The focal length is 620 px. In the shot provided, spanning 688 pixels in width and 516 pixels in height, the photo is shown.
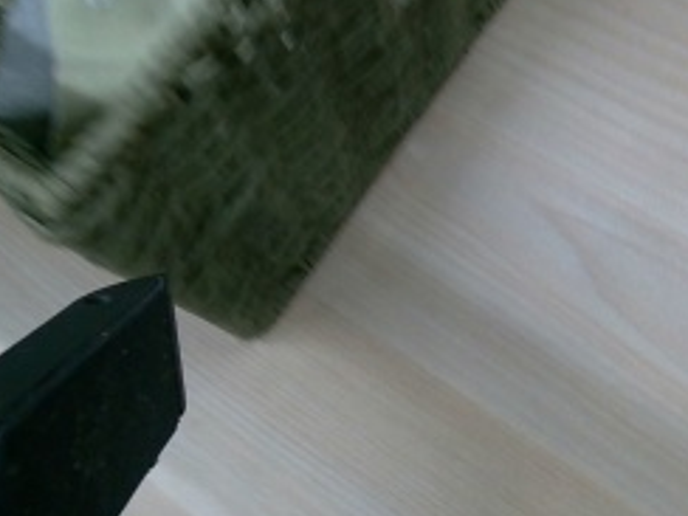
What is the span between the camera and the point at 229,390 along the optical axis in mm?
214

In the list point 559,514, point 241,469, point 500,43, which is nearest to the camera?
point 559,514

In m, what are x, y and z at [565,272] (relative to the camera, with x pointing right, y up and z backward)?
(0.075, -0.005, -0.201)

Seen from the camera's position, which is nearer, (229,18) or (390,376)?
(229,18)

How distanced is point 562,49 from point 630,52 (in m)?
0.025

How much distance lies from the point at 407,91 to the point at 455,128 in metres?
0.031

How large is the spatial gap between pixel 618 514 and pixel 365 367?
0.301 ft

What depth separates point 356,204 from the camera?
0.724 feet

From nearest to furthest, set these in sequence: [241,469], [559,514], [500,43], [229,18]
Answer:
[229,18] < [559,514] < [241,469] < [500,43]

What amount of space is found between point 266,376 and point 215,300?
5.2cm

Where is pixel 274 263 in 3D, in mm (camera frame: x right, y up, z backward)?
(-20, -2, -190)

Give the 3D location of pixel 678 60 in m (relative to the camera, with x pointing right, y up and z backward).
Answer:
(0.123, 0.073, -0.212)

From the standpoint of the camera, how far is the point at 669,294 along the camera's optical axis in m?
0.192

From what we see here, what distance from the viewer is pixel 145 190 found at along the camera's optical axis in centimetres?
12.0

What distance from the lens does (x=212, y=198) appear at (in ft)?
0.463

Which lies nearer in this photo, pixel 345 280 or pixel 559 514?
pixel 559 514

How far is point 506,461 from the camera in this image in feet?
0.623

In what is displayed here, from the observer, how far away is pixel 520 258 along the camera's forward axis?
8.08 inches

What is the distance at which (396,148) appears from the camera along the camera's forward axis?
0.731ft

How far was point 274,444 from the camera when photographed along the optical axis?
207 mm

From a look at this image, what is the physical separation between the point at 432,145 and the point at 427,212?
2.6cm

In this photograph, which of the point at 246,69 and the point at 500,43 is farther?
the point at 500,43

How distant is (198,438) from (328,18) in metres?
0.143
